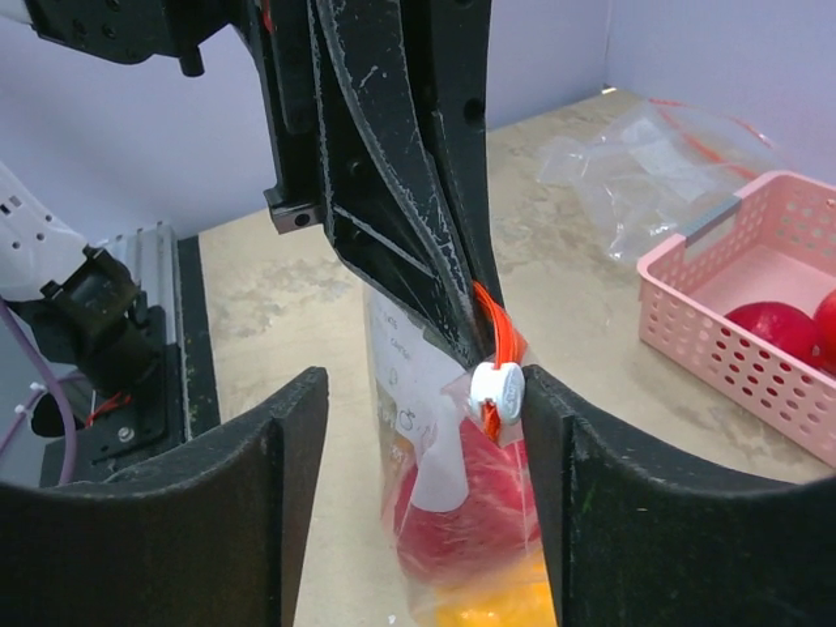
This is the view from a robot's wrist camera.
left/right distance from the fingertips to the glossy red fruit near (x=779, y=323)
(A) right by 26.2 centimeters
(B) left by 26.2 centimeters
A

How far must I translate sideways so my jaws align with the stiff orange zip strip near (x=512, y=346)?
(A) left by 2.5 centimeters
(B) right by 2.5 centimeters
B

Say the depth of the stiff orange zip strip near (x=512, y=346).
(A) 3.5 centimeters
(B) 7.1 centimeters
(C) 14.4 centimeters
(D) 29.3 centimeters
C

